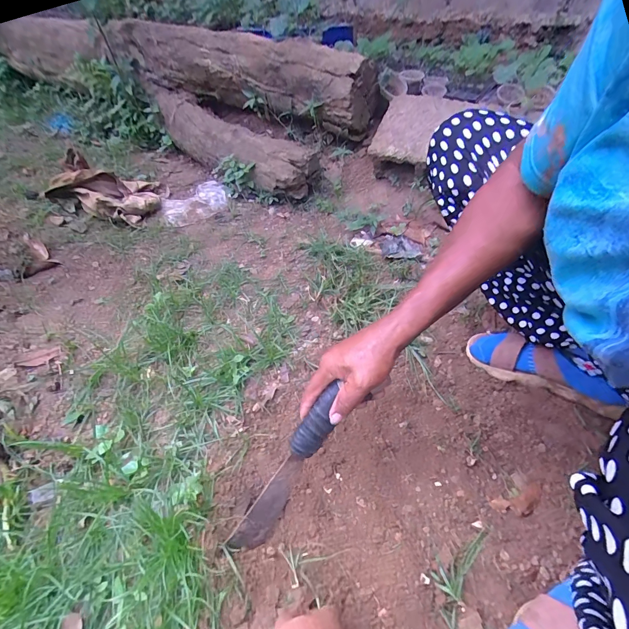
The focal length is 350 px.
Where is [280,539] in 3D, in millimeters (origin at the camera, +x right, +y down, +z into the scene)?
(-42, 280, 441)

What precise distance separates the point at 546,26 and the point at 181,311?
1.68 m

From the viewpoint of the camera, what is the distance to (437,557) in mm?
417

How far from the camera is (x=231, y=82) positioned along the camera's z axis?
113.3 centimetres

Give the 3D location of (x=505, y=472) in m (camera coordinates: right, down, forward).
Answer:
(0.264, 0.218, 0.490)

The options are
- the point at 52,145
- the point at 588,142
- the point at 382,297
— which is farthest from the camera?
the point at 52,145

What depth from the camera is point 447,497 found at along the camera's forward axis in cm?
46.2

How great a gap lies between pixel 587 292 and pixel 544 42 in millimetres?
1683

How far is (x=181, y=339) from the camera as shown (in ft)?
2.07

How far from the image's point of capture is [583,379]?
0.51 meters

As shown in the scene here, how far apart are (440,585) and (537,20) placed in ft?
6.04

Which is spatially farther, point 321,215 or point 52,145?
point 52,145

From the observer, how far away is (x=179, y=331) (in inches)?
25.42

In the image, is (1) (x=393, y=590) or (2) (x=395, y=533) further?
(2) (x=395, y=533)

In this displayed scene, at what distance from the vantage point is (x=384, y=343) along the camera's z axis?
0.36m

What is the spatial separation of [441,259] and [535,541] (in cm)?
36.0

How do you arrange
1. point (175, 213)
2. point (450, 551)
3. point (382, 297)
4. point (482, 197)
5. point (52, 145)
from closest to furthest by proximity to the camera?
point (482, 197)
point (450, 551)
point (382, 297)
point (175, 213)
point (52, 145)

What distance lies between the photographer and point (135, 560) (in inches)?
15.97

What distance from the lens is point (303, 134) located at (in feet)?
3.74

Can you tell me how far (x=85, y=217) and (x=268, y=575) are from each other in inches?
39.38

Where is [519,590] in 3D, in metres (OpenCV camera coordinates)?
(0.232, 0.312, 0.401)

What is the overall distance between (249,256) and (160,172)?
628 mm

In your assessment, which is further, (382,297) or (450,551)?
(382,297)
